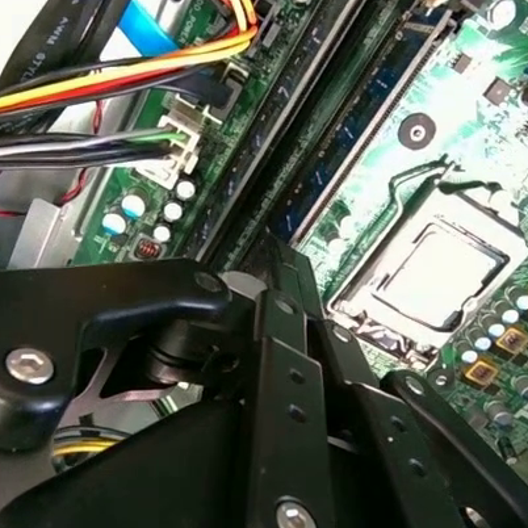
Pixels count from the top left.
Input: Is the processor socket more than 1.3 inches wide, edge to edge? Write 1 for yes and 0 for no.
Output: 1
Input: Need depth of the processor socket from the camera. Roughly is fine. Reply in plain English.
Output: Roughly 7 inches.
